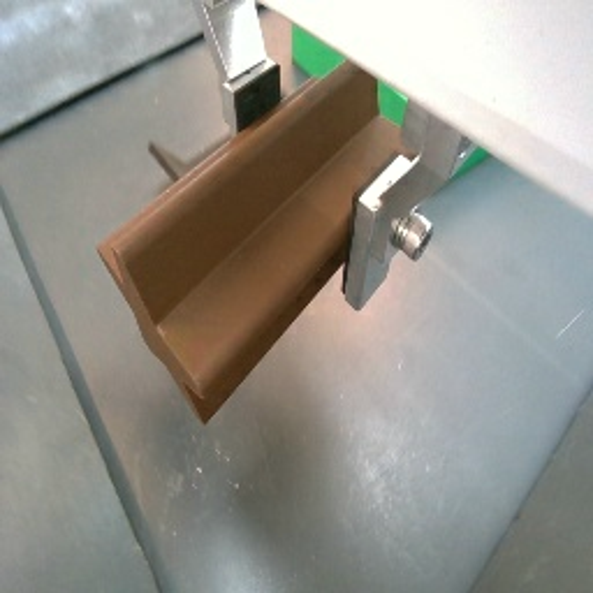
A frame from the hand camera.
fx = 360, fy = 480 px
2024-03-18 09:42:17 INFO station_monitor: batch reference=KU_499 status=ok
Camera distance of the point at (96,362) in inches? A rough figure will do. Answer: approx. 10 inches
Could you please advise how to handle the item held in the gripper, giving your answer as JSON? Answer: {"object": "long brown angled piece", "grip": "hold it firmly from both sides with even pressure", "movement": "move it slowly and keep it from tilting", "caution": "avoid knocking its protruding end against the surface"}
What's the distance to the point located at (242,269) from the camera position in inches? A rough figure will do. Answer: approx. 4 inches
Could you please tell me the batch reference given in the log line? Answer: KU_499
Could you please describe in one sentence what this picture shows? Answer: A metal gripper is holding a long, brown, angled piece above a smooth grey surface, with something bright green partly visible behind it.
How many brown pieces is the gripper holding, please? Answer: Just one
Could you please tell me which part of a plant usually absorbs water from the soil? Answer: The roots usually absorb water from the soil.
